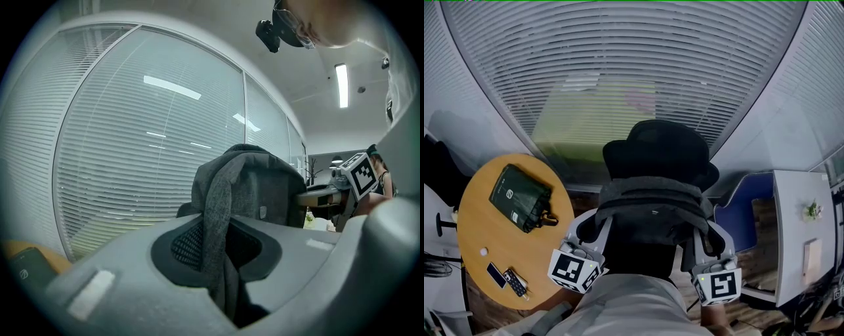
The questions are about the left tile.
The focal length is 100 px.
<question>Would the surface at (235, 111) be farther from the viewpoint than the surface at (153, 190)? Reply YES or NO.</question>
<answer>YES.</answer>
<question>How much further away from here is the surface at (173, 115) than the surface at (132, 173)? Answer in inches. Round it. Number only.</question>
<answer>4</answer>
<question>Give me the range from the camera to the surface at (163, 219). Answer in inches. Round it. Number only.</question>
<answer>16</answer>
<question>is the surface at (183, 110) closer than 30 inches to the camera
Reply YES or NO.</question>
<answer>YES.</answer>
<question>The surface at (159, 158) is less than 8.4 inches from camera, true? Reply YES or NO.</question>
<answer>NO.</answer>
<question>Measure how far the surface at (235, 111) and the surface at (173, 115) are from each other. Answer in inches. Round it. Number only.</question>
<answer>18</answer>
